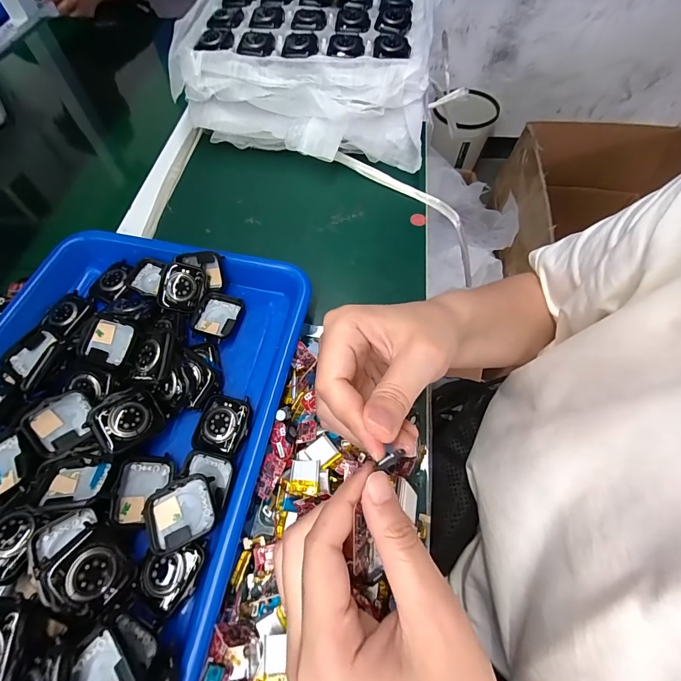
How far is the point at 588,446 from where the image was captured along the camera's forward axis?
0.726 ft

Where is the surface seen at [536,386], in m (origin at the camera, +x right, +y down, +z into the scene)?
(0.145, 0.033, 0.290)

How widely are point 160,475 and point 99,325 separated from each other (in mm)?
126

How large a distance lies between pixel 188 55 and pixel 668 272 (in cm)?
45.2

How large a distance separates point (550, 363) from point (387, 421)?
171 millimetres

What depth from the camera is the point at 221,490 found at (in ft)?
0.80

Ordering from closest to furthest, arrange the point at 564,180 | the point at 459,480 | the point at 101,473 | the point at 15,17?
1. the point at 101,473
2. the point at 459,480
3. the point at 15,17
4. the point at 564,180

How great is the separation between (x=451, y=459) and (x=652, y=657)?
19.0 centimetres

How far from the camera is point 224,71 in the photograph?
1.152 feet

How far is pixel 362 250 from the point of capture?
1.255 ft

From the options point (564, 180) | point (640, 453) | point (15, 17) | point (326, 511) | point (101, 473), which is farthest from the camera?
point (564, 180)

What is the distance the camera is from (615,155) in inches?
32.13

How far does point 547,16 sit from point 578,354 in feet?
3.35

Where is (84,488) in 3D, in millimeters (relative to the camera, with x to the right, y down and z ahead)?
(-164, 93, 226)

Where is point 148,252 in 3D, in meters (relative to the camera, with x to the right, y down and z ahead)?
(-0.181, -0.083, 0.319)

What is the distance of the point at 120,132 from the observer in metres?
0.81

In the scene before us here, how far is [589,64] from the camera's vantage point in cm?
96.3

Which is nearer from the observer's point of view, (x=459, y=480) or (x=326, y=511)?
(x=326, y=511)

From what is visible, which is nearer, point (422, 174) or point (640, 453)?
point (640, 453)

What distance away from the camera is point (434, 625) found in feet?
0.48

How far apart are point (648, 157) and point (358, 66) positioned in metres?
0.81

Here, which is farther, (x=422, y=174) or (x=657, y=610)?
(x=422, y=174)

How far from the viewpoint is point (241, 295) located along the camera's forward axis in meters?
0.32
